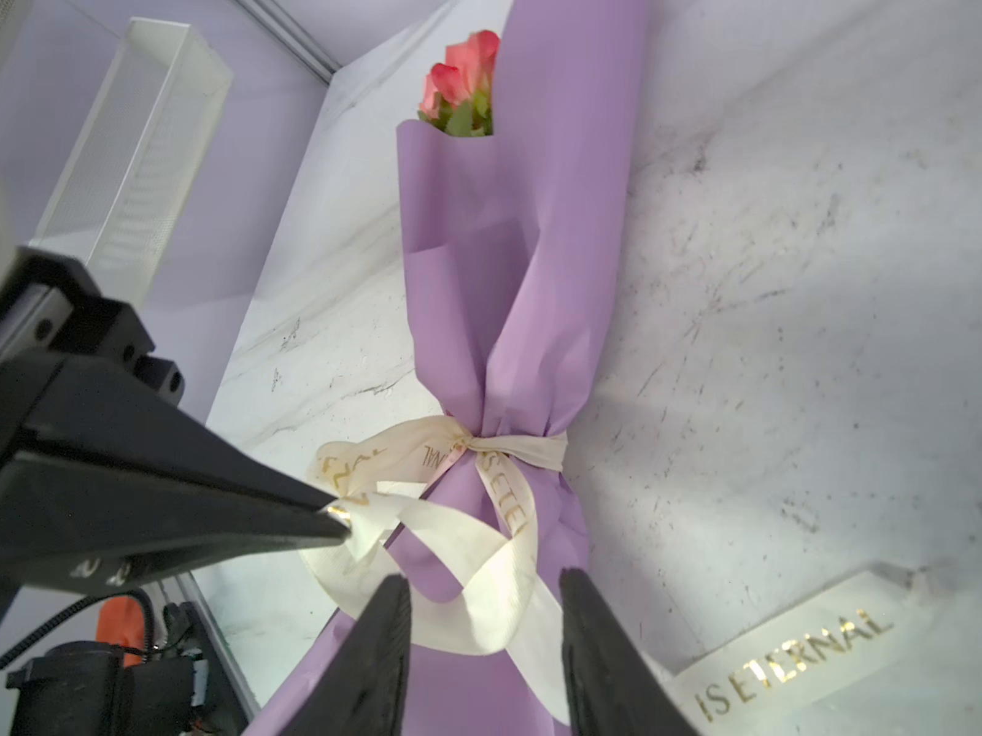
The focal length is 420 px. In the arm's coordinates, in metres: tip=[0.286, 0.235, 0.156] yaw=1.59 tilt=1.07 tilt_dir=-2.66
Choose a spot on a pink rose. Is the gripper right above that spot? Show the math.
Pink rose: at (464, 75)
Where the gripper would land: (662, 576)
Gap right in the image ~ -0.061 m
Gap up in the image ~ 0.311 m
Image right, in the arm's axes = (cos(yaw), sin(yaw)) = (cos(1.59), sin(1.59)) = (-0.019, 1.000)
Image up, in the arm's axes = (-sin(yaw), cos(yaw)) = (-1.000, -0.019)
Move = gap right * image right + gap up * image up = -0.061 * (-0.019, 1.000) + 0.311 * (-1.000, -0.019) = (-0.310, -0.067) m
Target = tip + move = (0.286, 0.235) + (-0.310, -0.067) = (-0.024, 0.168) m
Length of the move = sqrt((-0.310)**2 + (-0.067)**2) = 0.317 m
Lined up (within 0.02 m)? 0.317 >= 0.02, so no
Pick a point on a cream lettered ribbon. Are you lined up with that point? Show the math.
Cream lettered ribbon: at (501, 446)
Where the gripper would land: (662, 576)
Gap right in the image ~ -0.043 m
Gap up in the image ~ 0.052 m
Image right, in the arm's axes = (cos(yaw), sin(yaw)) = (cos(1.59), sin(1.59)) = (-0.019, 1.000)
Image up, in the arm's axes = (-sin(yaw), cos(yaw)) = (-1.000, -0.019)
Move = gap right * image right + gap up * image up = -0.043 * (-0.019, 1.000) + 0.052 * (-1.000, -0.019) = (-0.051, -0.044) m
Target = tip + move = (0.286, 0.235) + (-0.051, -0.044) = (0.235, 0.191) m
Length of the move = sqrt((-0.051)**2 + (-0.044)**2) = 0.067 m
Lined up (within 0.02 m)? 0.067 >= 0.02, so no
